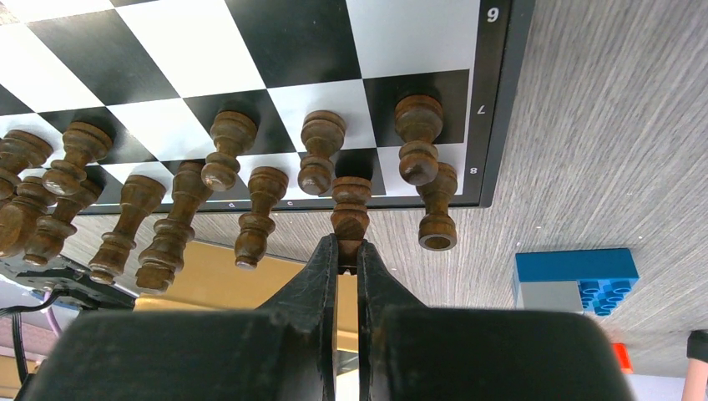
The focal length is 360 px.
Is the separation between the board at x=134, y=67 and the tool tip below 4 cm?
No.
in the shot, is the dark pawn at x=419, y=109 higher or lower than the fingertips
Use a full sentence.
The dark pawn at x=419, y=109 is higher in the shot.
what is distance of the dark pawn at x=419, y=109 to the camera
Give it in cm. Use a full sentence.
The distance from the camera to the dark pawn at x=419, y=109 is 11.1 cm.
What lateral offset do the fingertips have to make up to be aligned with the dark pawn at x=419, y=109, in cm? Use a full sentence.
Lining my fingers up with the dark pawn at x=419, y=109 takes a sideways move of 2.3 cm to the right.
